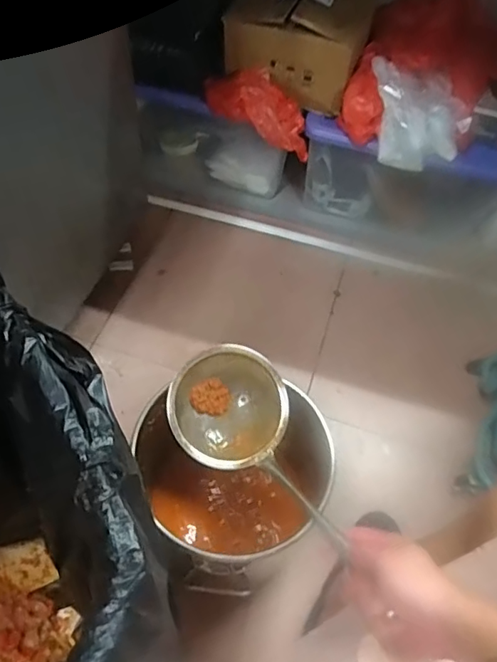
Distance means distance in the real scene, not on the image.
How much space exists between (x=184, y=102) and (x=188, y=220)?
0.938ft

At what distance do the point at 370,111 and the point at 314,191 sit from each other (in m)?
0.30

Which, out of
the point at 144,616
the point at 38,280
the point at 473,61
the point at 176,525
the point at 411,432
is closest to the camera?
the point at 144,616

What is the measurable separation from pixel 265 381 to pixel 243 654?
0.46 metres

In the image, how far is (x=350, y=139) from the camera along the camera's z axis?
3.901 feet

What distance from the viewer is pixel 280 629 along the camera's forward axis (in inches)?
32.92

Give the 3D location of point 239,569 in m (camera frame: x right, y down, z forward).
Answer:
(-0.011, 0.303, 0.668)

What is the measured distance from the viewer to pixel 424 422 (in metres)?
1.14

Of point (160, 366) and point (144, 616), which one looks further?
point (160, 366)

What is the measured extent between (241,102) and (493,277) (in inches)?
29.98

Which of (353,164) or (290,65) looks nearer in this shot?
(290,65)

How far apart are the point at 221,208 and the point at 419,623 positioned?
1.22 meters

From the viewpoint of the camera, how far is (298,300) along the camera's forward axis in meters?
1.36

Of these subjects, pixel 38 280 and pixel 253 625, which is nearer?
pixel 253 625

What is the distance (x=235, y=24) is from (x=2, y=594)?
1.14m

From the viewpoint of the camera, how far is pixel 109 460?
1.370 ft

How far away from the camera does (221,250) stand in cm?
136.7

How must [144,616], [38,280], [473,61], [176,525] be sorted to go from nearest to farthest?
[144,616], [176,525], [38,280], [473,61]

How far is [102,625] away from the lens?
34.9 cm

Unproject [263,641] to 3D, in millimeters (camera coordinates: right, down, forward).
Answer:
(23, 487, 824)

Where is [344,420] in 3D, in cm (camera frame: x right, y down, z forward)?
(21.0, 19.4, 114.4)

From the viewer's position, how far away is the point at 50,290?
1.01 metres

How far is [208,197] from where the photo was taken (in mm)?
1486
